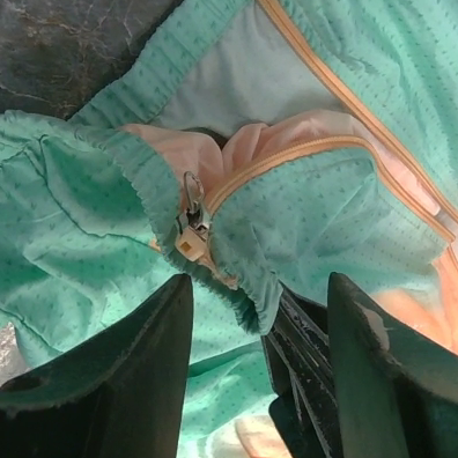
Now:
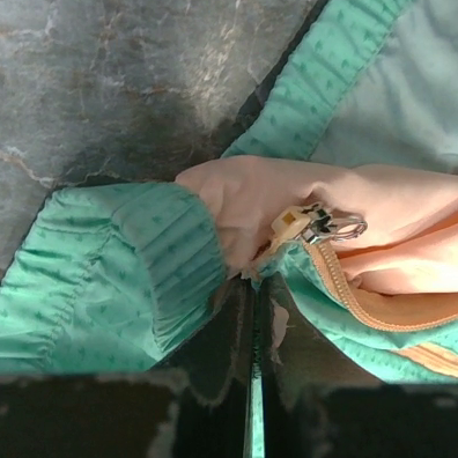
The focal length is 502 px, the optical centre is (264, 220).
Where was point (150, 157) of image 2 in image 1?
[35, 77]
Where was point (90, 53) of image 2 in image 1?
out of view
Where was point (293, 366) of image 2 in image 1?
on the gripper
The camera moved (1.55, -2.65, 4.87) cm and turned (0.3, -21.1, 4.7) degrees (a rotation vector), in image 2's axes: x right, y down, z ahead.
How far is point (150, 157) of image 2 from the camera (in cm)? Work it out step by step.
Match in image 1: (35, 77)
Lens distortion: small
Without the rotation = (35, 77) rotated by (-0.3, 21.1, -4.7) degrees = (224, 103)
Disparity in x = 224 - 150 = 74 px
Pixels from centre = 224 - 264 = -40 px
Depth = (focal length * move right - pixels from centre * move ahead) / disparity = (502 * 1.55 - (-40) * 4.87) / 74 = (778.1 - (-194.8)) / 74 = 972.9 / 74 = 13.1 cm
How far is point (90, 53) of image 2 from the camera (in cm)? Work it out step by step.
Match in image 1: out of view, so can't triangulate
Depth by eye: about 11.7 cm
